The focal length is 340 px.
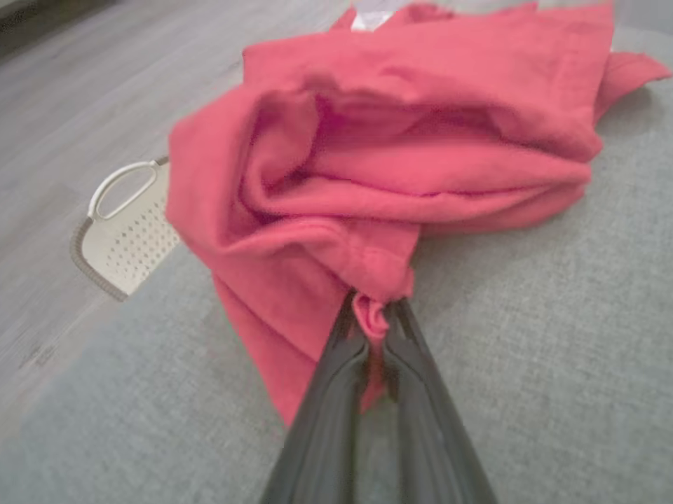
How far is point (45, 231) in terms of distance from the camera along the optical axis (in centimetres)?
71.8

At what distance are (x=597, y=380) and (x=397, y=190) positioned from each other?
0.075 m

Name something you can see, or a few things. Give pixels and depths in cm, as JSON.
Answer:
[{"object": "white perforated basket", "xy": [125, 239], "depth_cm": 53.9}, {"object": "garment", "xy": [415, 140], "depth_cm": 10.8}]

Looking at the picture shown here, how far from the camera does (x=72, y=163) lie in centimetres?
83.6

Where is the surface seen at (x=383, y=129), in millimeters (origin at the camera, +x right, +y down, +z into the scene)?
(15, -39, 109)

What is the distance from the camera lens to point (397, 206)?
9.8 centimetres

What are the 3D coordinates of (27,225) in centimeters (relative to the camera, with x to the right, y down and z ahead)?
(-62.4, -5.4, 73.6)

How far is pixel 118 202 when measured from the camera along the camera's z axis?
1.831 ft

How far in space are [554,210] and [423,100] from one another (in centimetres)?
5.6

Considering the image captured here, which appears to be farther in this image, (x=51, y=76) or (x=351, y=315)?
(x=51, y=76)

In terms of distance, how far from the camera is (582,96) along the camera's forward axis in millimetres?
114

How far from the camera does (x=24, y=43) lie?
132.3 centimetres

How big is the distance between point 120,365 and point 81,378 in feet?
0.053

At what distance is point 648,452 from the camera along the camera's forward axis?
6.8 cm

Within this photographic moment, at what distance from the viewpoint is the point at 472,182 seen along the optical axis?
0.100m

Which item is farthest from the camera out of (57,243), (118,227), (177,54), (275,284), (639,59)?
(177,54)

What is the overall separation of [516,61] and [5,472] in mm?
220

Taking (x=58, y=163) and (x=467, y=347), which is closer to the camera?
(x=467, y=347)
